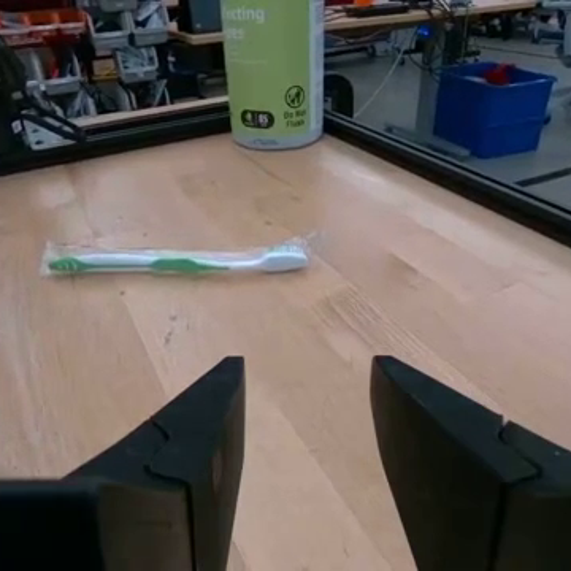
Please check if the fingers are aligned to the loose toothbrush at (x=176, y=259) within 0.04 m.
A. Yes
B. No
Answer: B
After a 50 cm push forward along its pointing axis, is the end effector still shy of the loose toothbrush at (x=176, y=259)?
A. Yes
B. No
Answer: B
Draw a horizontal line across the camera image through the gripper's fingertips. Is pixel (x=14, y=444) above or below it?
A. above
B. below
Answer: B
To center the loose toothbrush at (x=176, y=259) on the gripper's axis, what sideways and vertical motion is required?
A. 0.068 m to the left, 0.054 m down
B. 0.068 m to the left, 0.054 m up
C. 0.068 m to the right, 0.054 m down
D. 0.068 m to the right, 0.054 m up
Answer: A
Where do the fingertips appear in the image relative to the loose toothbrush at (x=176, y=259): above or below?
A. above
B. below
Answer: B
